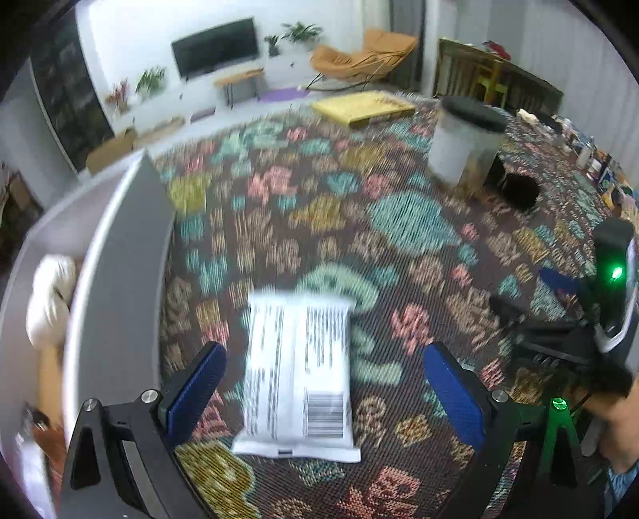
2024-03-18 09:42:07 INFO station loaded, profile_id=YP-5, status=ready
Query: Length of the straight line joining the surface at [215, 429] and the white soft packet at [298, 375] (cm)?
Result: Approx. 8.8 centimetres
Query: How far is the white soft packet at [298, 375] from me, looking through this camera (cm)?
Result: Approx. 15.5 centimetres
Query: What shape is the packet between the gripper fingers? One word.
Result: Rectangular
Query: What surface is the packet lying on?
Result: It is lying on a table covered with a colourful patterned cloth.
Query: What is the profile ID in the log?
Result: The profile ID is YP-5.
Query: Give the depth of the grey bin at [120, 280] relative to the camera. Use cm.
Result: Approx. 14.9 centimetres
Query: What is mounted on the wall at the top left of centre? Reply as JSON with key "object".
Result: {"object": "television"}
